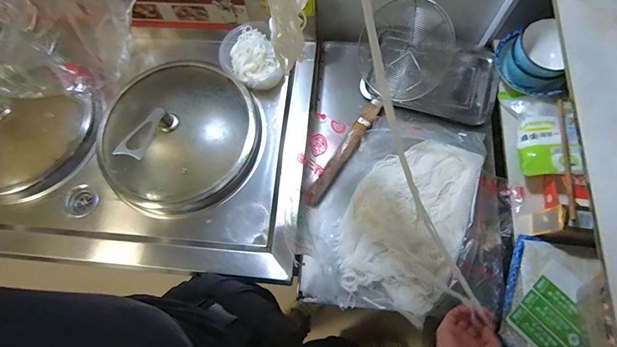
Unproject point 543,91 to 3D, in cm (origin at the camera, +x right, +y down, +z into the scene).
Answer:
(50.0, -17.4, 69.4)

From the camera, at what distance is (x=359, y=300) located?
63.9 cm

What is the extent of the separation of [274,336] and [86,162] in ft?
1.760

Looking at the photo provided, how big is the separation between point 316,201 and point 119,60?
507mm

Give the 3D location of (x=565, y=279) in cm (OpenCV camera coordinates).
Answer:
(47.8, 19.8, 60.3)

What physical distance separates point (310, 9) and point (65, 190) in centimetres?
61.9

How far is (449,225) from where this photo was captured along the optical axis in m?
0.661

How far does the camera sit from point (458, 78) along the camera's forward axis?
77.9 cm

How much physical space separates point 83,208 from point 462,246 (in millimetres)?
760

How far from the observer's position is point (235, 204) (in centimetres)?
66.1

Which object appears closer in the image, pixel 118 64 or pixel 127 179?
pixel 127 179

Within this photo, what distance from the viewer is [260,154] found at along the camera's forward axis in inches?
27.14

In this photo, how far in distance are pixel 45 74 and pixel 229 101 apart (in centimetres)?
36.0

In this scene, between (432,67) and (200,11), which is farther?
(432,67)

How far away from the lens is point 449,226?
25.96 inches

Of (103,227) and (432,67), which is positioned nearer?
(103,227)

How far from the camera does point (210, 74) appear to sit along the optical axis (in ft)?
2.294

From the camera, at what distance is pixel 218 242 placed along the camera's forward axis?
63.1 cm

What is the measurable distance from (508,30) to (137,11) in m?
0.802

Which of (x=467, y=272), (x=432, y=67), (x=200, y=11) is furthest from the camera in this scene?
(x=432, y=67)

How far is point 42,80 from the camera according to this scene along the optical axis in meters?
0.676

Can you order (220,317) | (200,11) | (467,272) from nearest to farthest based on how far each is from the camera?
(220,317), (467,272), (200,11)

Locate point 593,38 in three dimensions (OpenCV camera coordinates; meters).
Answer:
(0.462, -0.218, 0.528)
